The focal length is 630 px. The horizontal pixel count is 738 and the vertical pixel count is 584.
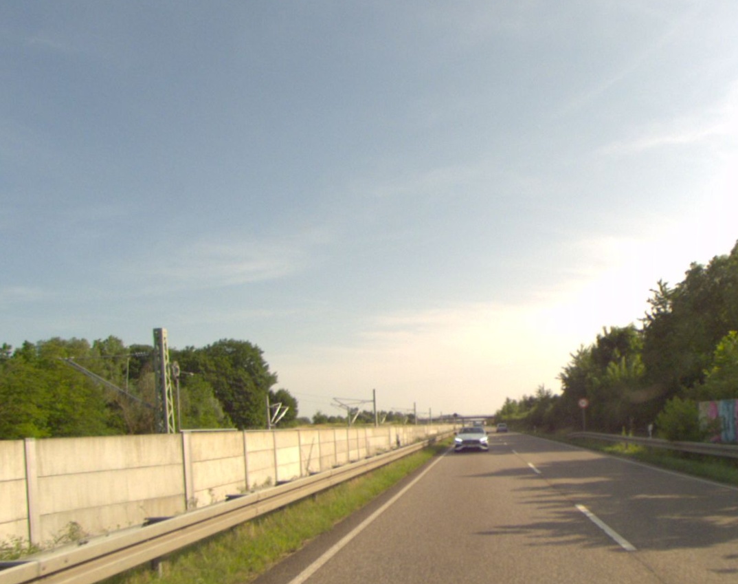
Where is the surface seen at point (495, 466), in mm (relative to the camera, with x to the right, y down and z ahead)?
(4444, 5928, 20632)

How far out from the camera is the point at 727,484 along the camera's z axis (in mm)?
11860

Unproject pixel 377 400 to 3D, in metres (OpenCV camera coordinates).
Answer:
(1.44, 12.69, 73.23)

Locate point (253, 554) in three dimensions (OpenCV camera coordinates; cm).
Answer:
(-134, 312, 733)

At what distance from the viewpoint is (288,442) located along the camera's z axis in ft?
125

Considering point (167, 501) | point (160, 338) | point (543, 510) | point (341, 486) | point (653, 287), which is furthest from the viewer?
point (653, 287)

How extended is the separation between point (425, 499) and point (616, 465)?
8.09 meters

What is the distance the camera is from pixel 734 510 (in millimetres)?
8656

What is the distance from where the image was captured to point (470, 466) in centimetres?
2272

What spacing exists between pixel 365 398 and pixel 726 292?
43936 mm

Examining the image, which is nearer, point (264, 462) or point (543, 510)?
point (543, 510)

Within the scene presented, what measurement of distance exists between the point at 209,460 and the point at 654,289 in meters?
29.7

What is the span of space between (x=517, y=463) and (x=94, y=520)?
43.1 feet

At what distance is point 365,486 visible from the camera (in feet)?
48.6

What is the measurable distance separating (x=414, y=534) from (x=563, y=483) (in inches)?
245

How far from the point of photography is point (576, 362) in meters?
63.4

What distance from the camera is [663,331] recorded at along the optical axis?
37.5 meters

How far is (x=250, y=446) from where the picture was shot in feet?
105

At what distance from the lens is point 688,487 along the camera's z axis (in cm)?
1181

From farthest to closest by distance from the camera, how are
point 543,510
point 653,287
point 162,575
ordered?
point 653,287, point 543,510, point 162,575

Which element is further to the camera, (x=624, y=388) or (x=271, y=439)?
(x=624, y=388)

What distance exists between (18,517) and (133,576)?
537 inches

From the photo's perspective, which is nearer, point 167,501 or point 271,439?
point 167,501
